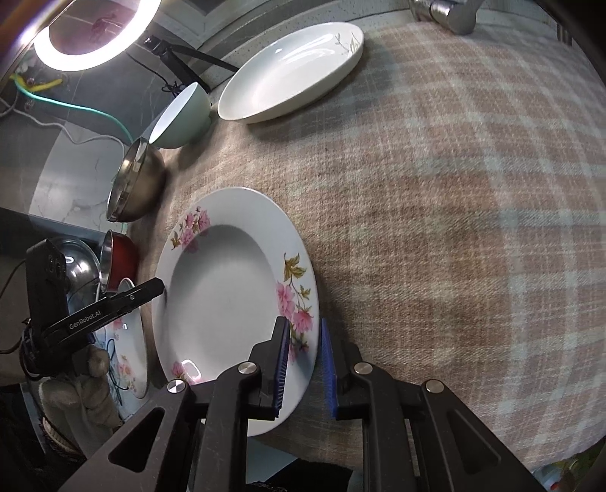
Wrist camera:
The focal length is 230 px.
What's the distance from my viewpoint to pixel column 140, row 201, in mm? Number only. 269
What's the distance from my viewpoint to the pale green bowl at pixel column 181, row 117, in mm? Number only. 219
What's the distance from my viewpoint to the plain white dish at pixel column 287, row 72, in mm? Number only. 210
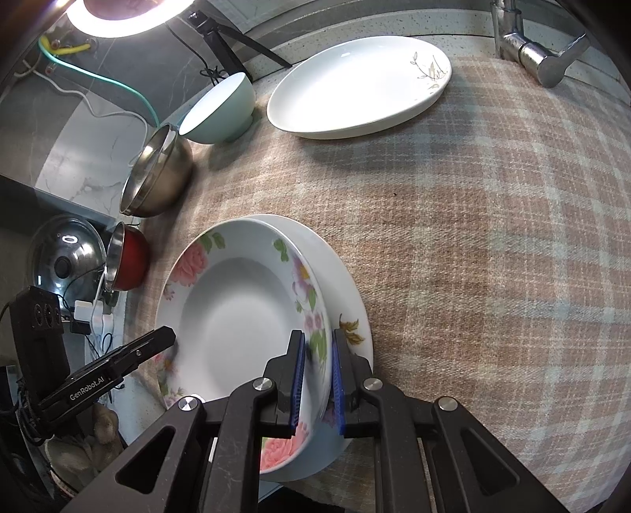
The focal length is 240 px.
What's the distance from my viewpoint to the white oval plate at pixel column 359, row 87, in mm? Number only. 190
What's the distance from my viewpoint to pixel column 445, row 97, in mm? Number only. 145
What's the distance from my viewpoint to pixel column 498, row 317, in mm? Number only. 111
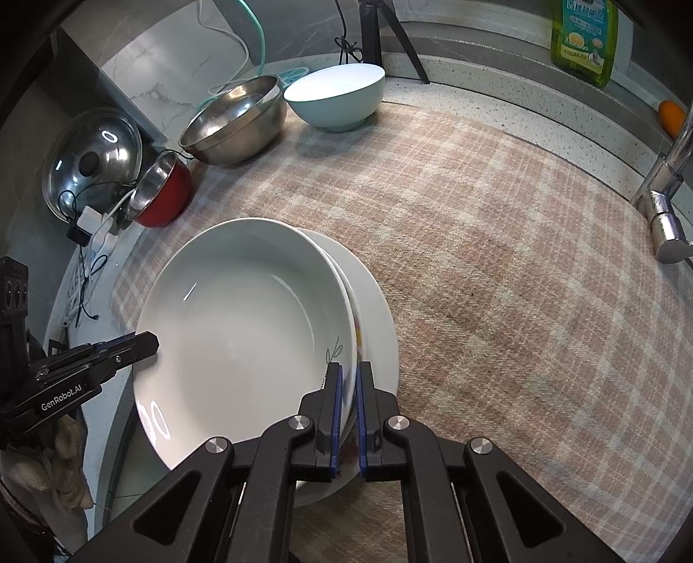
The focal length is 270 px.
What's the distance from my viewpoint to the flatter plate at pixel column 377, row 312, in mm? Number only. 147
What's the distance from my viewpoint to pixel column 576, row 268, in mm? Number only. 144
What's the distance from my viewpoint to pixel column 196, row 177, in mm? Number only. 314
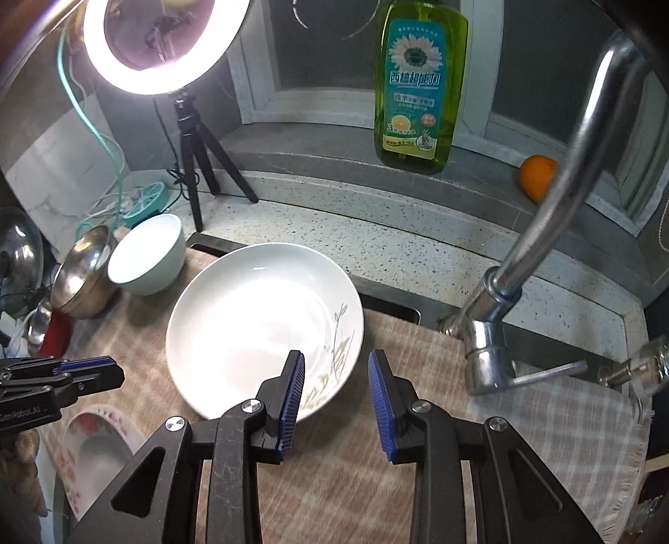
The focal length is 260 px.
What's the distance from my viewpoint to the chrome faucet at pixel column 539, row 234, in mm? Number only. 112
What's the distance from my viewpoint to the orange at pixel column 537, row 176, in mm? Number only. 214
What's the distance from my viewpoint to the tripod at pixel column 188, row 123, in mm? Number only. 239
